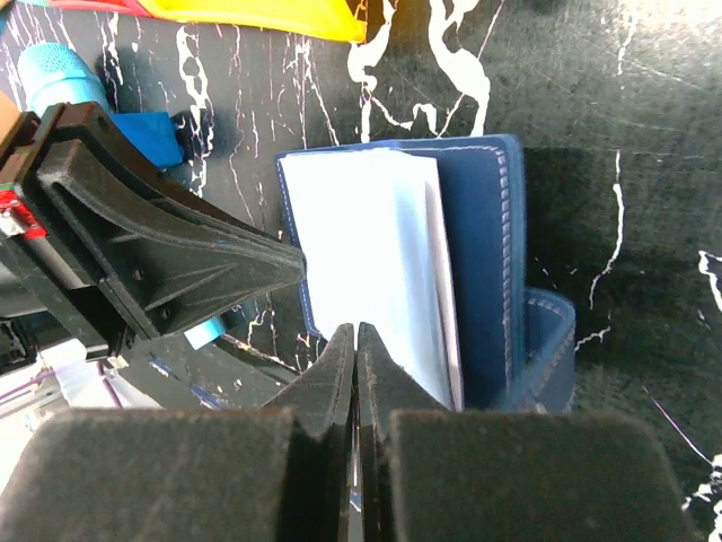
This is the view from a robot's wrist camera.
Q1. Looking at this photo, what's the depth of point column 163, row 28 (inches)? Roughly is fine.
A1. About 10 inches.

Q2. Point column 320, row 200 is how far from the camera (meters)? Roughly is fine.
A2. About 0.20 meters.

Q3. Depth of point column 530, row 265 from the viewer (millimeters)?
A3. About 167 millimeters.

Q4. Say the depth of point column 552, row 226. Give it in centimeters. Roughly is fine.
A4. About 16 centimeters.

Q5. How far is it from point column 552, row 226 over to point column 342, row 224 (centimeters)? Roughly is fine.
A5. About 9 centimeters.

